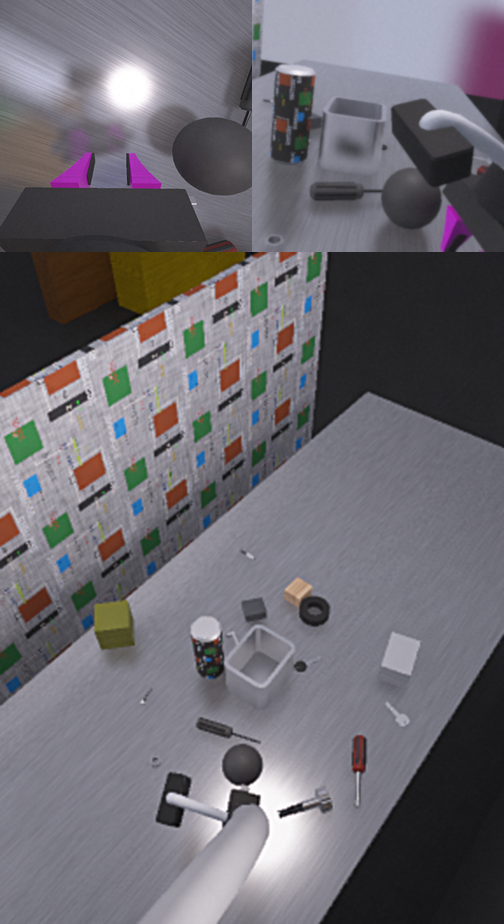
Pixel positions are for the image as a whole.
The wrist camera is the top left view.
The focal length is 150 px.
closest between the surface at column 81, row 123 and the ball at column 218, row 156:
The ball at column 218, row 156
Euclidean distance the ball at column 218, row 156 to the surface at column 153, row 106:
3 in
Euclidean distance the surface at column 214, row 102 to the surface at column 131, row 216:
6 in
